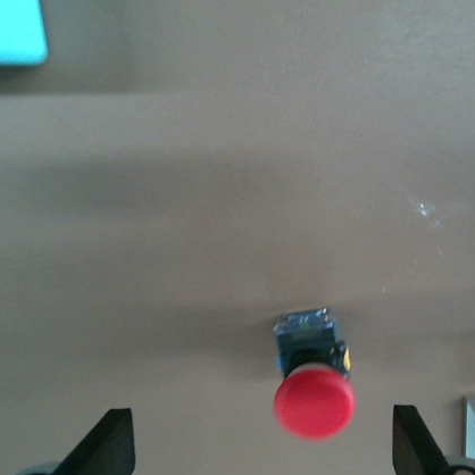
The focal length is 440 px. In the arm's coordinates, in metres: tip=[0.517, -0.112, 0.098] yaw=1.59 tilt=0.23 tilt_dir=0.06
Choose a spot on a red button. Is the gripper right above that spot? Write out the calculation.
Red button: pixel (313, 378)
Going straight down, the gripper lands at: (274, 295)
Error right in the picture ≈ 0.020 m
Error up in the picture ≈ -0.011 m
Picture right, in the arm's axes = (cos(yaw), sin(yaw)) = (cos(1.59), sin(1.59)) = (-0.019, 1.000)
Picture up, in the arm's axes = (-sin(yaw), cos(yaw)) = (-1.000, -0.019)
Move = error right × picture right + error up × picture up = 0.020 × (-0.019, 1.000) + (-0.011) × (-1.000, -0.019) = (0.011, 0.020) m
New position = tip + move = (0.517, -0.112) + (0.011, 0.020) = (0.528, -0.092) m
Length of the move = √(0.011² + 0.020²) = 0.023 m
Lined up (within 0.02 m)? 0.023 ≥ 0.02, so no
